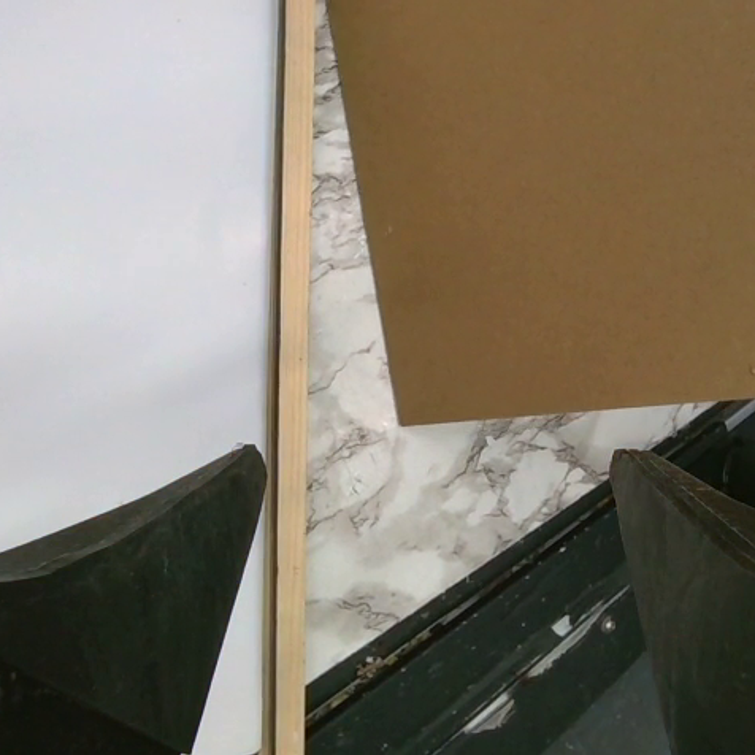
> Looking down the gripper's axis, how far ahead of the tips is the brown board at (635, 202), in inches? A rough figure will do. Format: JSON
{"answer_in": 5}
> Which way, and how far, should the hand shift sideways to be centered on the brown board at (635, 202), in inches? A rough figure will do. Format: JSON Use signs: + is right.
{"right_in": 3}
